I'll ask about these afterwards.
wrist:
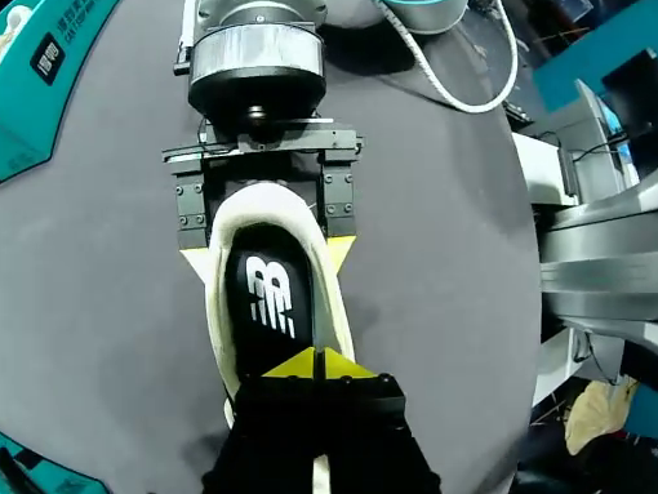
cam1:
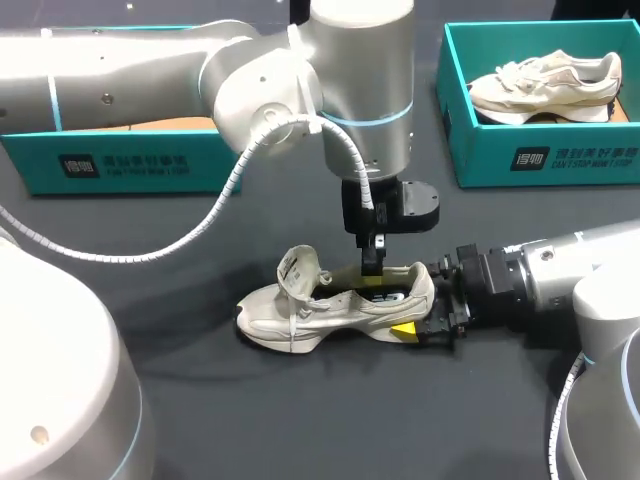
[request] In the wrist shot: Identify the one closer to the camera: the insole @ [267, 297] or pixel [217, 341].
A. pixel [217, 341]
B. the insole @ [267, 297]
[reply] A
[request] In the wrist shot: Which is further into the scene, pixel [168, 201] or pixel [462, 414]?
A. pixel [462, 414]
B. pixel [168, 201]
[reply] A
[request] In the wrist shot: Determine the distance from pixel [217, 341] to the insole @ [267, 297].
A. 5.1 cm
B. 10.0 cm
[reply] A
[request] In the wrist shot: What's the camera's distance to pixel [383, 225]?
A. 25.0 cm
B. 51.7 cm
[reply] A
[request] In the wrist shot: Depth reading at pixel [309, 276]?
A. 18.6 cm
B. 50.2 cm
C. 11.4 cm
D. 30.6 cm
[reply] A
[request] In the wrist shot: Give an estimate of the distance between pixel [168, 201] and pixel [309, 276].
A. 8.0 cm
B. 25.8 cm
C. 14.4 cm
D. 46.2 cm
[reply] C
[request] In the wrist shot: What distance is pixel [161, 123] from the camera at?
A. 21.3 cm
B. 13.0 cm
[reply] A
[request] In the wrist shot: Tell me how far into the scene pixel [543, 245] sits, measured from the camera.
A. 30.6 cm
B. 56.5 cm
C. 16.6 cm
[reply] B
